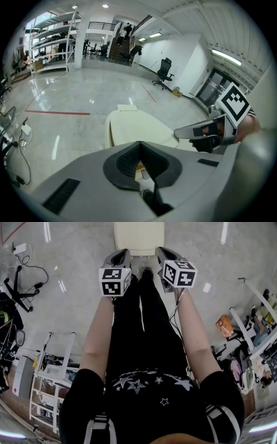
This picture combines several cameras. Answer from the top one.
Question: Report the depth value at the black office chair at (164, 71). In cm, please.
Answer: 222.8 cm

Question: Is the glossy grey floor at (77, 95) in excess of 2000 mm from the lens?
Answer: no

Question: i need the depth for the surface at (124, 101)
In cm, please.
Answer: 99.5 cm

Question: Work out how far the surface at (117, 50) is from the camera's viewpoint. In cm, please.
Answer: 304.5 cm

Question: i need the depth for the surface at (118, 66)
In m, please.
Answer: 2.106 m

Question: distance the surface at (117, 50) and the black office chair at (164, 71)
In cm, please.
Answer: 321.0 cm

